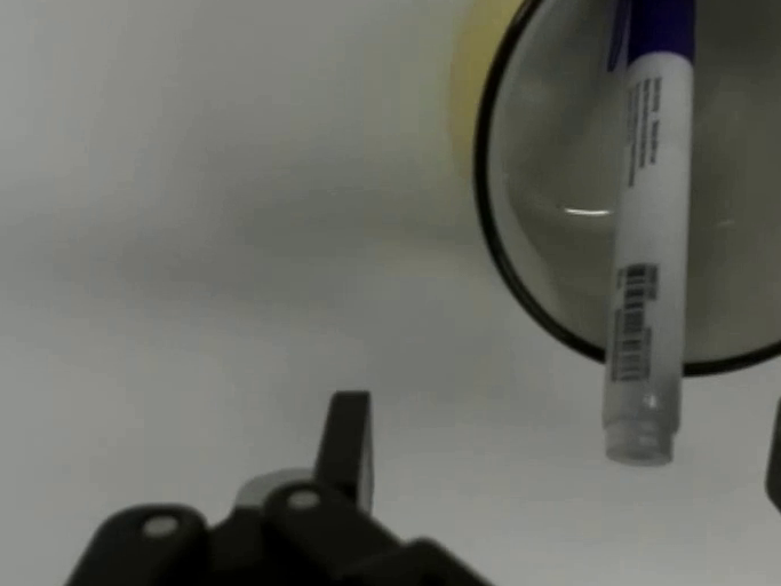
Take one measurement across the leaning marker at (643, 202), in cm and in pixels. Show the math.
Real span: about 1.4 cm
Edge pixels: (619, 202), (689, 203)
Span in the image = sqrt((689 - 619)^2 + (203 - 202)^2) = 70 px
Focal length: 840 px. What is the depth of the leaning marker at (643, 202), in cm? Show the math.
Distance from the camera = focal length * real span / span in the image = 840 * 1.4 / 70 = 16.8 cm
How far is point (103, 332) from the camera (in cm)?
25.7
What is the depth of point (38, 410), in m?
0.265
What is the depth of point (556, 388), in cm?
28.0
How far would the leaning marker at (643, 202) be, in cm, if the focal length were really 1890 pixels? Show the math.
Distance from the camera = focal length * real span / span in the image = 1890 * 1.4 / 70 = 37.8 cm
